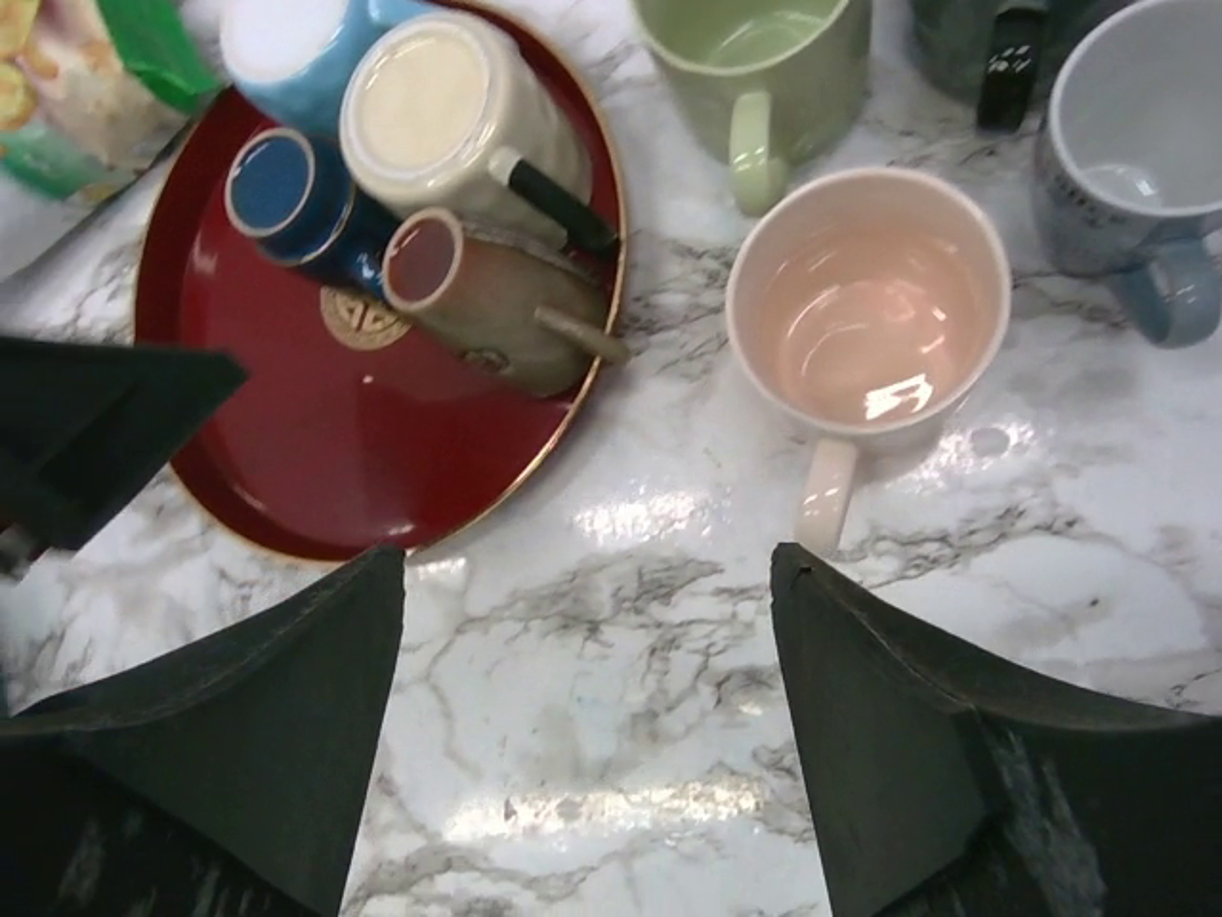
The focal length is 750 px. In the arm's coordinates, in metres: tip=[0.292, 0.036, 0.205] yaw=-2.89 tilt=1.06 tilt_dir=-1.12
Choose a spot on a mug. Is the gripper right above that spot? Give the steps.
Mug: pixel (867, 297)
Going straight down, the gripper lands at: (749, 569)
Error right in the picture ≈ 0.056 m
Error up in the picture ≈ 0.115 m
Picture right, in the arm's axes = (cos(yaw), sin(yaw)) = (cos(-2.89), sin(-2.89)) = (-0.969, -0.249)
Picture up, in the arm's axes = (-sin(yaw), cos(yaw)) = (0.249, -0.969)
Move = error right * picture right + error up * picture up = 0.056 * (-0.969, -0.249) + 0.115 * (0.249, -0.969) = (-0.026, -0.125) m
Goal = tip + move = (0.292, 0.036) + (-0.026, -0.125) = (0.266, -0.089) m
Length of the move = sqrt((-0.026)^2 + (-0.125)^2) = 0.128 m
Lined up (within 0.02 m)? 0.128 >= 0.02, so no
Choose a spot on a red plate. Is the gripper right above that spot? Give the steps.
Red plate: pixel (346, 449)
Going straight down, the gripper lands at: (749, 569)
Error right in the picture ≈ -0.211 m
Error up in the picture ≈ 0.068 m
Picture right, in the arm's axes = (cos(yaw), sin(yaw)) = (cos(-2.89), sin(-2.89)) = (-0.969, -0.249)
Picture up, in the arm's axes = (-sin(yaw), cos(yaw)) = (0.249, -0.969)
Move = error right * picture right + error up * picture up = -0.211 * (-0.969, -0.249) + 0.068 * (0.249, -0.969) = (0.221, -0.013) m
Goal = tip + move = (0.292, 0.036) + (0.221, -0.013) = (0.513, 0.023) m
Length of the move = sqrt(0.221^2 + (-0.013)^2) = 0.221 m
Lined up (within 0.02 m)? 0.221 >= 0.02, so no
